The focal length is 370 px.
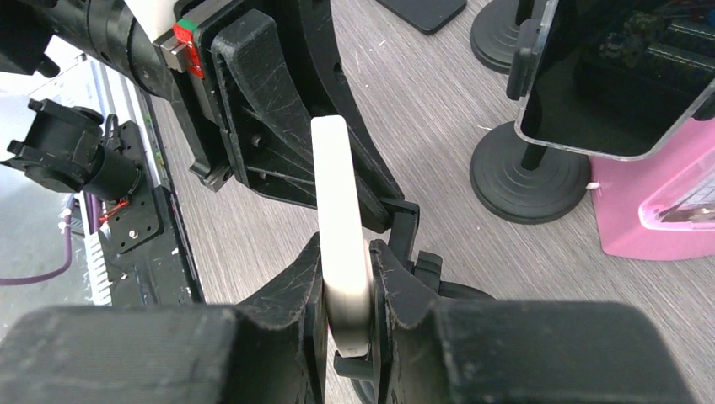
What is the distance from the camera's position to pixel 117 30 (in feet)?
0.508

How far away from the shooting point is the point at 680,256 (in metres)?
0.307

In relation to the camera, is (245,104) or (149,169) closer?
(245,104)

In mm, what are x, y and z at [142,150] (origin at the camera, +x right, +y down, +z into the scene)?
(-309, -75, 515)

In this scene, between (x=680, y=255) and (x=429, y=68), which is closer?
(x=680, y=255)

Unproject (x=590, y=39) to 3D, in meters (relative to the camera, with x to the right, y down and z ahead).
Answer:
(0.102, -0.072, 0.159)

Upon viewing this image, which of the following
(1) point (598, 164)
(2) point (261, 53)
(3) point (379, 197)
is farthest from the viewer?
(1) point (598, 164)

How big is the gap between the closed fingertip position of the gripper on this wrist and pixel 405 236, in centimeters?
4.2

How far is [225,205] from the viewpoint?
45.4 centimetres

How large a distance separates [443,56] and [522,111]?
268mm

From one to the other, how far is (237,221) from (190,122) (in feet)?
0.986

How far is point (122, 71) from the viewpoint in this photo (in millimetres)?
172

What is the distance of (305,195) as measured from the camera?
7.90 inches

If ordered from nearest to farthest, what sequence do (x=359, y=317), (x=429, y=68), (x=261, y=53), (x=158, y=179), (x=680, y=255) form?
(x=359, y=317) < (x=261, y=53) < (x=680, y=255) < (x=429, y=68) < (x=158, y=179)

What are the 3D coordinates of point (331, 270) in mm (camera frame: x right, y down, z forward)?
(-7, 18, 97)

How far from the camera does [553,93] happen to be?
192 mm

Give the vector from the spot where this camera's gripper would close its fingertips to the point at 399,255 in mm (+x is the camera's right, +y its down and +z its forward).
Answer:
(22, 9, 28)

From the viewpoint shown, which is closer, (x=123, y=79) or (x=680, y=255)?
(x=680, y=255)

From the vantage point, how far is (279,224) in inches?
16.78

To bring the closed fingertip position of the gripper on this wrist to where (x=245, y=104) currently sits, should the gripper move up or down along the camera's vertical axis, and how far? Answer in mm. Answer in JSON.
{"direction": "up", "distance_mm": 57}

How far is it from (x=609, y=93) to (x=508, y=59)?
0.841 feet

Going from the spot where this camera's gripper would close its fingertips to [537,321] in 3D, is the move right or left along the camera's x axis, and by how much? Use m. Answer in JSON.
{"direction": "right", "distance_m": 0.019}

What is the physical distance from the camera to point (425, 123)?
42.3 centimetres

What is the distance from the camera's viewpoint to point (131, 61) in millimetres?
161

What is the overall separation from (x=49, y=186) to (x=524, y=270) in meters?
0.519

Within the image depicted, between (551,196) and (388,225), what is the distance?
22.5cm

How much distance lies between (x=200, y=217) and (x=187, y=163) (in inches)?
3.41
